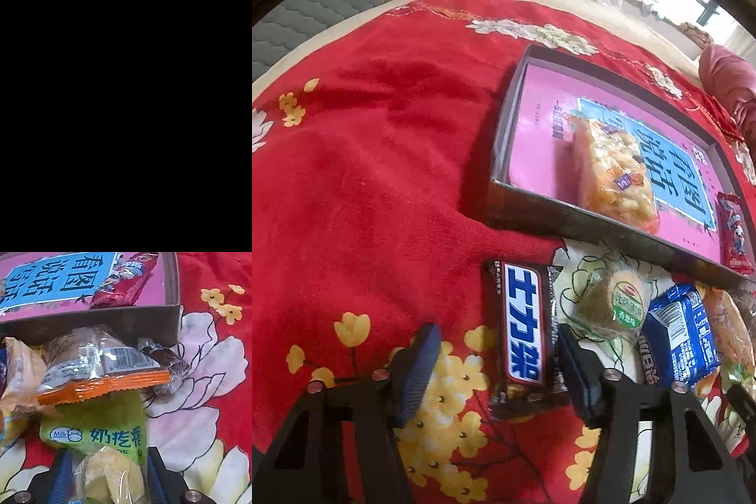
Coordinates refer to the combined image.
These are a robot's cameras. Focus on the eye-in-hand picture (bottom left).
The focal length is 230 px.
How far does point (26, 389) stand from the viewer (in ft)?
0.369

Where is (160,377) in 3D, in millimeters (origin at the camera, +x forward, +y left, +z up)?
(112, -17, 0)

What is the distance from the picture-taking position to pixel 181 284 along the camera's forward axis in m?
0.208

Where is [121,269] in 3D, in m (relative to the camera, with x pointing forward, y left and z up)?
(0.186, 0.003, 0.098)

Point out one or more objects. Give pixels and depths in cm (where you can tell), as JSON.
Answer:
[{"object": "orange-edged clear pack", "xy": [100, 366]}, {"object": "green milk-snack pack", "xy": [107, 454], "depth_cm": 10.2}]

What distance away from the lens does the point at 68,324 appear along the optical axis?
0.162 meters

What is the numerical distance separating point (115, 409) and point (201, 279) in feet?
0.550

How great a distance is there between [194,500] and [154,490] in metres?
0.021

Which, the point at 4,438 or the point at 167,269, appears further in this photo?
the point at 167,269

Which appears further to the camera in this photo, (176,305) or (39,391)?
(176,305)

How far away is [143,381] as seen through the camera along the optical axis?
0.109 meters

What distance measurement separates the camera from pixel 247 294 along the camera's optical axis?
193mm

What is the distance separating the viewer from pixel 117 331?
16.5 cm

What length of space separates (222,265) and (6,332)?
0.232 m

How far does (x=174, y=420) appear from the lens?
13.3 cm

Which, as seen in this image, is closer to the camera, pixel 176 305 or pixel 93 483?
pixel 93 483

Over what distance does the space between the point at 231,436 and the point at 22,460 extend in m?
0.131

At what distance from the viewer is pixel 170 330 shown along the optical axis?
0.161m
